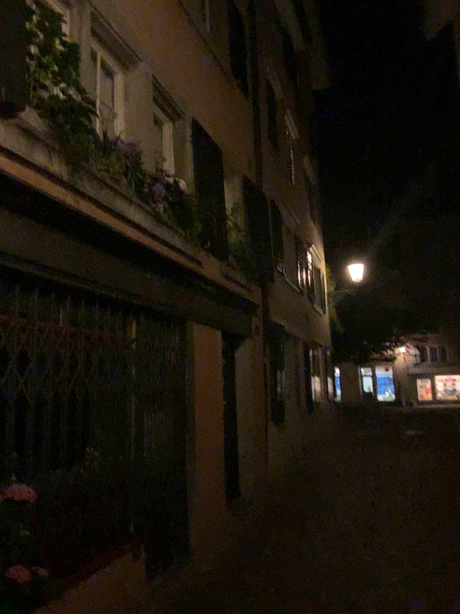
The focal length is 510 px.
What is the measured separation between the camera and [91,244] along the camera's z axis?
3432 millimetres

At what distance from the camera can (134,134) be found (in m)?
4.59

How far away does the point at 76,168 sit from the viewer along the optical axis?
332 centimetres

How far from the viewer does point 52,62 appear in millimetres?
3191

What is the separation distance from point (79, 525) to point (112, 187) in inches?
90.9

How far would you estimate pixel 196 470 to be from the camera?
4867mm

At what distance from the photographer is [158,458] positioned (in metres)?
4.30

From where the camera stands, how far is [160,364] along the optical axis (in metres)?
4.52

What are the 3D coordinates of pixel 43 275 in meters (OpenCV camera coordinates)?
(-1.08, -0.14, 2.96)

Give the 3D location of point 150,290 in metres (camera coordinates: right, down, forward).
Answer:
(-0.64, -0.08, 4.17)

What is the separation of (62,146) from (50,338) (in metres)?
1.20

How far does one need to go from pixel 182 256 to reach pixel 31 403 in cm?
207

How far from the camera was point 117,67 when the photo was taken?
4.49 meters

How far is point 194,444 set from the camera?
4.89 metres

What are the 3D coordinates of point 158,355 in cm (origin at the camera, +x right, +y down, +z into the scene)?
(-62, 48, 448)
